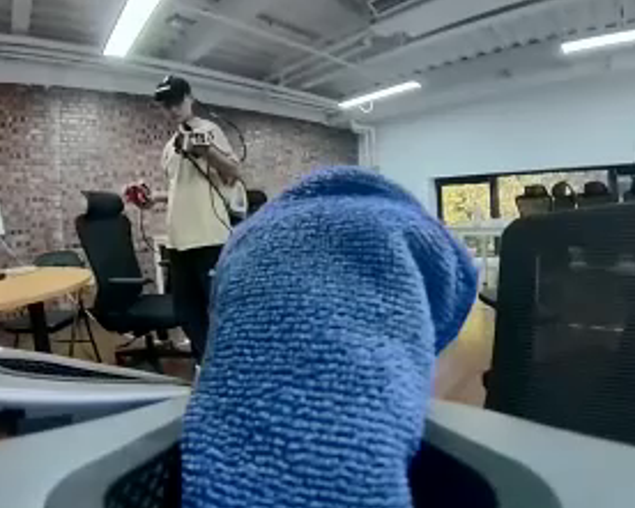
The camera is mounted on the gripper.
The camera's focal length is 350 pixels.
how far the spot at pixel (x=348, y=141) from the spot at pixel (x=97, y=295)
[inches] About 199 in.
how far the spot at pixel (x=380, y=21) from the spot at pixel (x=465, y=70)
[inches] About 83 in.
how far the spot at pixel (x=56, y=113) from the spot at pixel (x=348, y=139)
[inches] About 178 in.
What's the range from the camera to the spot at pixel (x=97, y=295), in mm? Roughly 1753 mm from the viewpoint.
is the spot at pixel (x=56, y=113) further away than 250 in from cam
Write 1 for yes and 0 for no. 0
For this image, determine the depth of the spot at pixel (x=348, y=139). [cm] About 592 cm.
